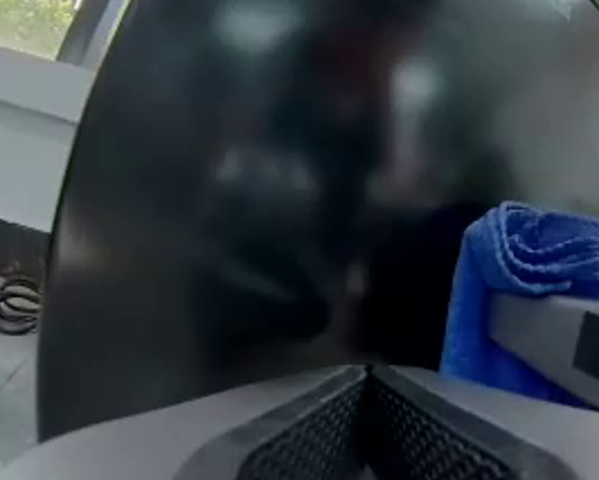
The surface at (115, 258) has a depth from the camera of 12.7 centimetres.
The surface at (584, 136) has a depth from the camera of 17.8 centimetres.
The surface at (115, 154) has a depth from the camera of 12.0 centimetres.
